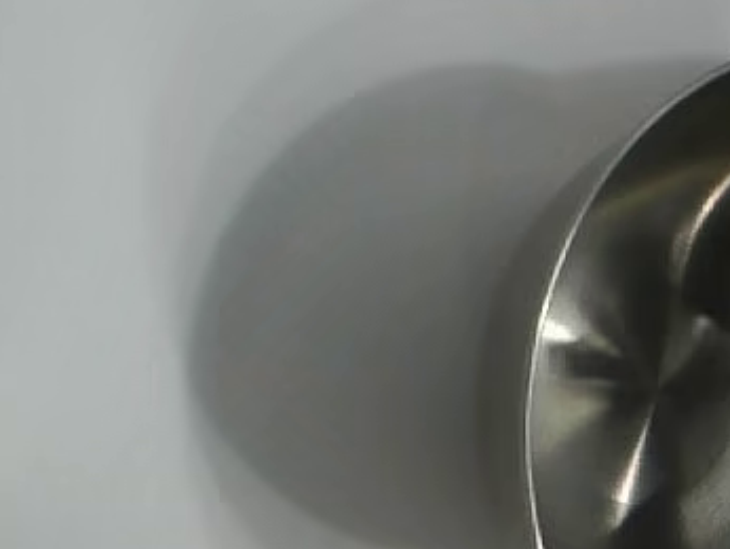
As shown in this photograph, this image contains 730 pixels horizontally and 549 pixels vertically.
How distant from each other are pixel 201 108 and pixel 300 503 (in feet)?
0.434

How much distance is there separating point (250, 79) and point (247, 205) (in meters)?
0.042

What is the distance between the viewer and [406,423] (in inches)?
14.63

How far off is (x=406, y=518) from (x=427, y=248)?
9.3 cm

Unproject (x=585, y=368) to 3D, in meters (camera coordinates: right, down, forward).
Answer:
(0.075, 0.032, 0.368)

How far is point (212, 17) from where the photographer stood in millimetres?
356

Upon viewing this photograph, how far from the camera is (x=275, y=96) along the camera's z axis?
36.2 cm

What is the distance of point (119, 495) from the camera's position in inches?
13.20

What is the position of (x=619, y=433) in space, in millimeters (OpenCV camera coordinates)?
(87, 55, 372)

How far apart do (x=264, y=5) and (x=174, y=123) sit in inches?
2.01

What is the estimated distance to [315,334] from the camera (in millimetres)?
362

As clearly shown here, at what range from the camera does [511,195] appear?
39.2 centimetres

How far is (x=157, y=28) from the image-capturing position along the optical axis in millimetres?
349

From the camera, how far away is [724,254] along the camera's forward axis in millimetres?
367

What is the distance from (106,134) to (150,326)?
2.41 inches

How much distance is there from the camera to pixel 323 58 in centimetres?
36.9

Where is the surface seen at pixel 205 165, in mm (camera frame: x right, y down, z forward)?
(-51, -35, 352)

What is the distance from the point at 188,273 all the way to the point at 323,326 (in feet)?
0.159
